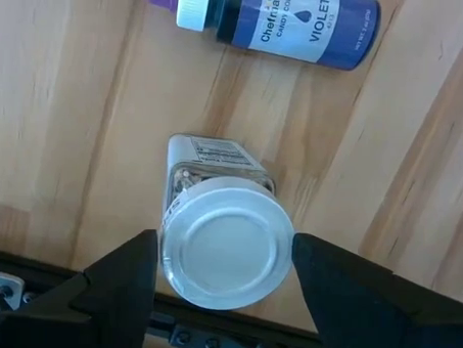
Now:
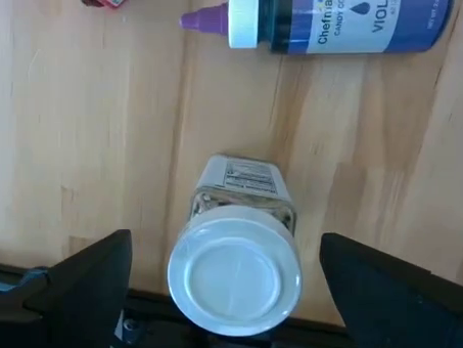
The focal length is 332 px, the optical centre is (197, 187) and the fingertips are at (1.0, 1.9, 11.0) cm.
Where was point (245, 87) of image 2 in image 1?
[186, 70]
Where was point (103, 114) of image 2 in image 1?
[30, 66]
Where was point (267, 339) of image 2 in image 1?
[171, 322]
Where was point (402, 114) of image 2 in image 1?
[323, 124]
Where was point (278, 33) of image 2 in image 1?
[225, 22]
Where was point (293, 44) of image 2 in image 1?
[238, 36]
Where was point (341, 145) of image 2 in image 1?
[268, 144]
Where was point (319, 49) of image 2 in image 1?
[261, 46]
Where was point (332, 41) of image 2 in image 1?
[274, 41]
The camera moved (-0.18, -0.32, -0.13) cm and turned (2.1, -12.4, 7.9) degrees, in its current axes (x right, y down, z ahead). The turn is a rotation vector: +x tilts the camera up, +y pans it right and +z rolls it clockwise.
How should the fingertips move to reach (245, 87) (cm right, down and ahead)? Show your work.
In image 1: (186, 70)
Lens distortion: small
Corrected for the turn = (186, 70) rotated by (-2.1, 12.4, -7.9) degrees = (243, 80)
Parallax in y = 80 − 87 = -7 px, too small to triangulate
Depth by eye ≈ 17.0 cm
Right of the camera = (x − centre x) × depth ÷ focal length = (245 − 197) × 17.0 ÷ 332 = 2.5 cm
Down from the camera = (y − centre y) × depth ÷ focal length = (87 − 187) × 17.0 ÷ 332 = -5.1 cm
From the fingertips = (right, down, depth) − fingertips = (2.5, -5.1, 17.0) − (1.0, 1.9, 11.0) = (1.5, -7.0, 6.0) cm
Is that point where the fingertips would close? no
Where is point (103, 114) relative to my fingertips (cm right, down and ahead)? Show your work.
In image 1: (30, 66)
Lens distortion: small
Corrected for the turn = (30, 66) rotated by (-2.1, 12.4, -7.9) degrees = (101, 106)
Parallax in y = 106 − 114 = -8 px, too small to triangulate
Depth by eye ≈ 18.3 cm
Right of the camera = (x − centre x) × depth ÷ focal length = (103 − 197) × 18.3 ÷ 332 = -5.2 cm
Down from the camera = (y − centre y) × depth ÷ focal length = (114 − 187) × 18.3 ÷ 332 = -4.0 cm
From the fingertips = (right, down, depth) − fingertips = (-5.2, -4.0, 18.3) − (1.0, 1.9, 11.0) = (-6.2, -5.9, 7.3) cm
Is that point where the fingertips would close? no
